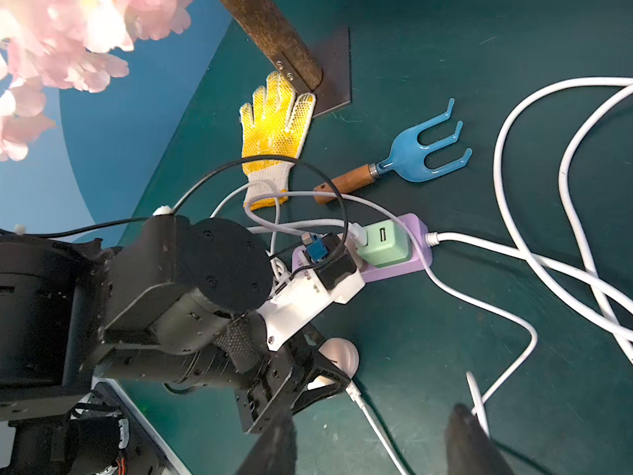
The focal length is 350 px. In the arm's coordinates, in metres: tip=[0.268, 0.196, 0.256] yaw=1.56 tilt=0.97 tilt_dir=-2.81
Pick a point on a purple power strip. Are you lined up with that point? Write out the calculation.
Purple power strip: pixel (396, 269)
Where the gripper would land if lowered vertically: (494, 411)
Error right in the picture ≈ -0.077 m
Error up in the picture ≈ 0.123 m
Picture right, in the arm's axes = (cos(yaw), sin(yaw)) = (cos(1.56), sin(1.56)) = (0.011, 1.000)
Picture up, in the arm's axes = (-sin(yaw), cos(yaw)) = (-1.000, 0.011)
Move = error right × picture right + error up × picture up = -0.077 × (0.011, 1.000) + 0.123 × (-1.000, 0.011) = (-0.124, -0.076) m
Goal = tip + move = (0.268, 0.196) + (-0.124, -0.076) = (0.144, 0.120) m
Distance to move = √((-0.124)² + (-0.076)²) = 0.145 m
Lined up (within 0.02 m)? 0.145 ≥ 0.02, so no
